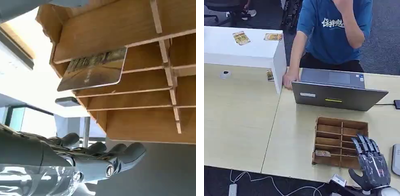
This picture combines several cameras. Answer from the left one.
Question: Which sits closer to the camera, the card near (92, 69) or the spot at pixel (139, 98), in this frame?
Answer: card near (92, 69)

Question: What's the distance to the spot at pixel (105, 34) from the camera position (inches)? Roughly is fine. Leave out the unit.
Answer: 6

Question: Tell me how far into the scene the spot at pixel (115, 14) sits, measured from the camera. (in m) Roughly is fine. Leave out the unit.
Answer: 0.15

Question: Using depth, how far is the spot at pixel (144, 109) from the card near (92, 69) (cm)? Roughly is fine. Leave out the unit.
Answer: 13

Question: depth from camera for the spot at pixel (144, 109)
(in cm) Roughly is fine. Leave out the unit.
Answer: 24

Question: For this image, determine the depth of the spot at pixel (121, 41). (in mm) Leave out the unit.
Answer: 139

